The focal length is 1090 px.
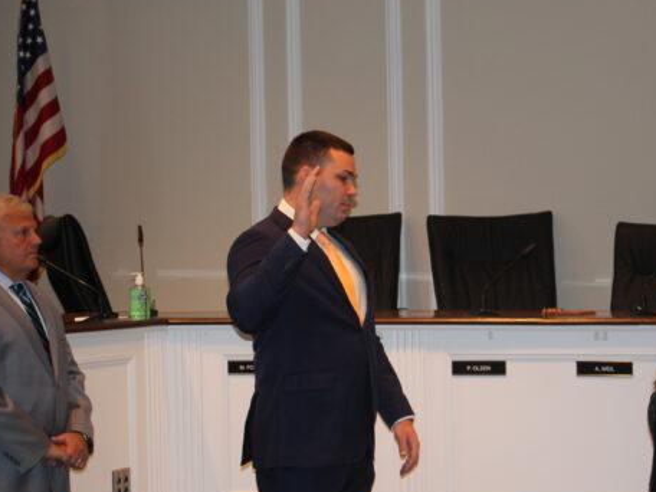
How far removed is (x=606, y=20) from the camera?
21.1ft

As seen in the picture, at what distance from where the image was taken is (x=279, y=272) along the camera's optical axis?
2593 mm

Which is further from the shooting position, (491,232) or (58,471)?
(491,232)

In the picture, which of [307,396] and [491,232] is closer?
[307,396]

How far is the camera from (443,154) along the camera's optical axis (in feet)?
22.1

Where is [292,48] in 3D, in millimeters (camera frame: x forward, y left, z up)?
(7053, 223, 1264)

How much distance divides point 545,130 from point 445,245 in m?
1.13

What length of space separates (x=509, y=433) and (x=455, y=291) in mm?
2030

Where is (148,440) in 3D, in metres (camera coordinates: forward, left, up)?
(4.11, 0.67, -0.73)

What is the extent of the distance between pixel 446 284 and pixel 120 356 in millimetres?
2369

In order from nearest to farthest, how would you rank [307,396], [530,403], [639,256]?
[307,396] → [530,403] → [639,256]

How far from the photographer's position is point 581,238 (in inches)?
255

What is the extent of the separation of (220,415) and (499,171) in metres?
3.09

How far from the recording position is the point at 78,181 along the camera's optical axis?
24.9ft

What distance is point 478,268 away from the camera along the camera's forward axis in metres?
5.90

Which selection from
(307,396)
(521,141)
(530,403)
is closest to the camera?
(307,396)

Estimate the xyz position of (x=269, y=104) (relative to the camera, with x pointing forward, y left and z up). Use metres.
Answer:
(7.09, 0.37, 0.91)

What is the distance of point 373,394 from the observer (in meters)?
2.82

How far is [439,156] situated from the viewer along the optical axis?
6.74m

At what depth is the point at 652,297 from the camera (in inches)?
189

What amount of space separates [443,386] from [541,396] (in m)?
0.35

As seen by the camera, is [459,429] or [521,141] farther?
[521,141]

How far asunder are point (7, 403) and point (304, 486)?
0.80m
